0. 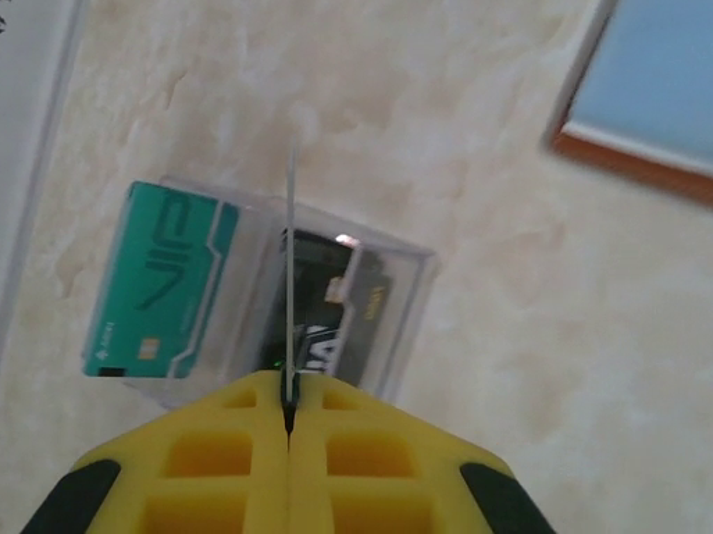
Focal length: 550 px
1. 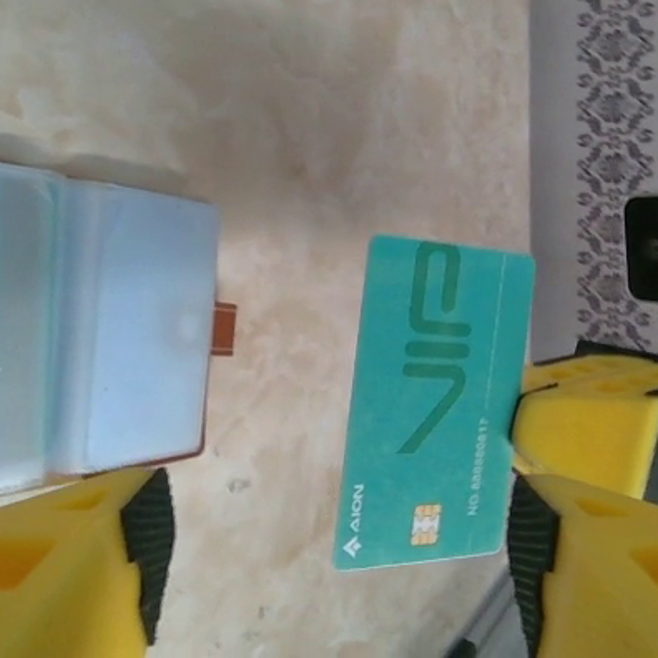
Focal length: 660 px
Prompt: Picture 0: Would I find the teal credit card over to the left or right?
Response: Left.

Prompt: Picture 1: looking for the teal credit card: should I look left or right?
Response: Right.

